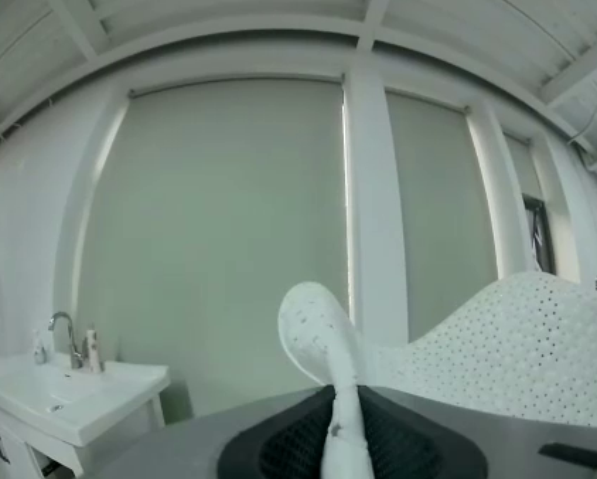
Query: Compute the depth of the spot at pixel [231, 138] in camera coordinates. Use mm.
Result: 1231 millimetres
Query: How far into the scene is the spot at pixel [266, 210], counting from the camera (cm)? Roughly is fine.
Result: 109 centimetres
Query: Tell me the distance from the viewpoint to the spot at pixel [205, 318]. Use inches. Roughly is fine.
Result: 37 inches
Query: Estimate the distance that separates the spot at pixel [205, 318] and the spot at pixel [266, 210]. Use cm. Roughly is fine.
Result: 59 centimetres
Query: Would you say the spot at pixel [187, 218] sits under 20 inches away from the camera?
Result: no
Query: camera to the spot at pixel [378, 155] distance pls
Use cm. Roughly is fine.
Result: 104 centimetres
